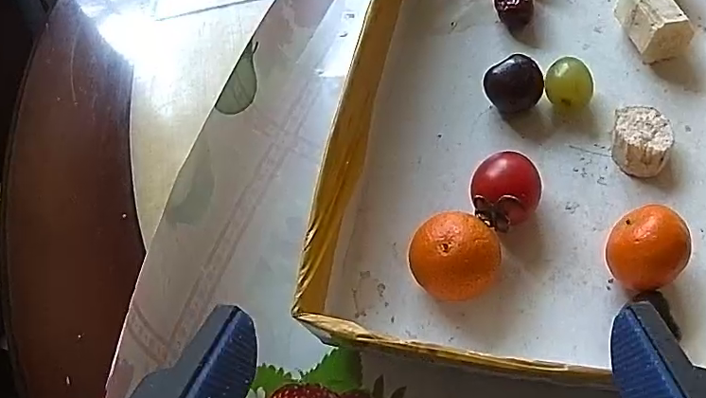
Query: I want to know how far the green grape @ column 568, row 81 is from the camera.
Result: approximately 268 mm
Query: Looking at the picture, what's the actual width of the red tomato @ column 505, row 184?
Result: approximately 31 mm
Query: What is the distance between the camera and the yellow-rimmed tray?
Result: approximately 280 mm
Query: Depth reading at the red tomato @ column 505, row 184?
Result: approximately 235 mm
